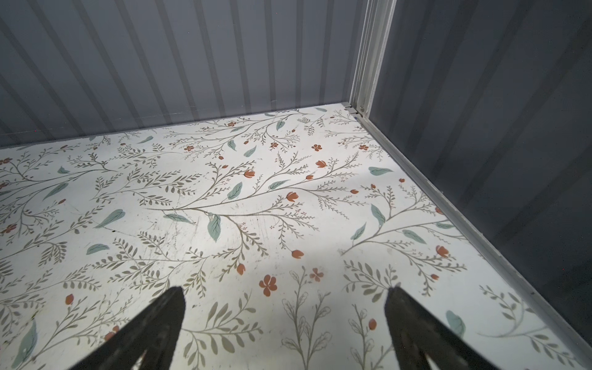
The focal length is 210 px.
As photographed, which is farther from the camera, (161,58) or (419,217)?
(161,58)

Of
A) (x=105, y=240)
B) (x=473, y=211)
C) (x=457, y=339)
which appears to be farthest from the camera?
(x=473, y=211)

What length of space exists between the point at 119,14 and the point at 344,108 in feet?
1.35

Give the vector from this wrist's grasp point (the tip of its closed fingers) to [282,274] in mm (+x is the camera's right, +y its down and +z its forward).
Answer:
(-2, 33, 103)

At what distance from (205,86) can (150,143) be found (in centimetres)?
14.7

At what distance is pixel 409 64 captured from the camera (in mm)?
344

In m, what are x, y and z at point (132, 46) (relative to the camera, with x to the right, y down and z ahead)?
(-0.258, -0.214, 0.352)

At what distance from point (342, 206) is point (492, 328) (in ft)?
0.49

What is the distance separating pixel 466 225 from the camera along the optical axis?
0.28 meters

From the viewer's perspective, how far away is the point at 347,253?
209 mm

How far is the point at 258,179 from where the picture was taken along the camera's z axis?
0.29 m

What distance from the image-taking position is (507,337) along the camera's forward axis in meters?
0.16

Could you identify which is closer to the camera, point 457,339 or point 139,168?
point 457,339

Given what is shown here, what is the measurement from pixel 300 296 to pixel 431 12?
1.271 ft

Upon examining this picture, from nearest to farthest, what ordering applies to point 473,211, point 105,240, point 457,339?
point 457,339 < point 105,240 < point 473,211

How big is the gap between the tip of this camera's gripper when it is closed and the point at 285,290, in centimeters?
10.2

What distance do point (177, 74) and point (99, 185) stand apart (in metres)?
0.23

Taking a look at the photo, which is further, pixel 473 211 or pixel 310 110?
pixel 310 110

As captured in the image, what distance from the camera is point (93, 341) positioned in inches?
6.50

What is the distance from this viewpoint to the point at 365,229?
228 mm

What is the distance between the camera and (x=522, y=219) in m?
0.23

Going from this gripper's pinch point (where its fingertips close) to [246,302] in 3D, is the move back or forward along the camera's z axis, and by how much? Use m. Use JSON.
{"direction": "forward", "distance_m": 0.087}

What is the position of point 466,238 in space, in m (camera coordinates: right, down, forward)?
(0.189, 0.057, 0.216)

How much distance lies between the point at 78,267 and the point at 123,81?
319 millimetres

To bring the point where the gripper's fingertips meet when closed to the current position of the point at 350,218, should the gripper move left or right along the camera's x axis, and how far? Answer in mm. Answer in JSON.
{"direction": "right", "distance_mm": 77}

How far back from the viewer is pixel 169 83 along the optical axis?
398 mm

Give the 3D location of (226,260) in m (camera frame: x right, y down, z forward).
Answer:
(-0.059, 0.075, 0.209)
